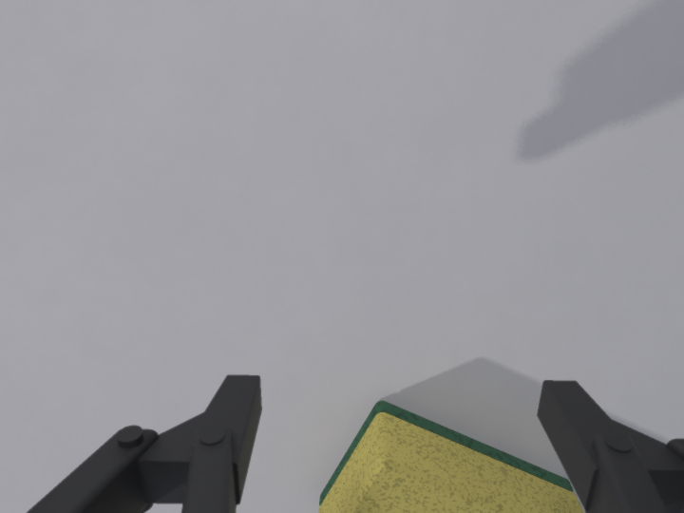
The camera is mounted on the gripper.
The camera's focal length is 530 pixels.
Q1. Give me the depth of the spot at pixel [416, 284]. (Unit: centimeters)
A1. The camera sees the spot at pixel [416, 284] at a depth of 18.6 centimetres.

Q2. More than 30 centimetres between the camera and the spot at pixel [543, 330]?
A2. No

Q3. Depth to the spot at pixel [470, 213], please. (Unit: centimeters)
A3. Relative to the camera, the spot at pixel [470, 213] sits at a depth of 17.6 centimetres.

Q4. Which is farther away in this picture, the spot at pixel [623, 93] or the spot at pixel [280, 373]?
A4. Measured from the camera, the farther of the spot at pixel [623, 93] and the spot at pixel [280, 373] is the spot at pixel [280, 373].

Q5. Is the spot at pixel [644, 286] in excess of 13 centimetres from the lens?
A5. Yes

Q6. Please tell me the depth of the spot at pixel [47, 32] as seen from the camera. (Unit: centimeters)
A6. Relative to the camera, the spot at pixel [47, 32] sits at a depth of 16.1 centimetres.

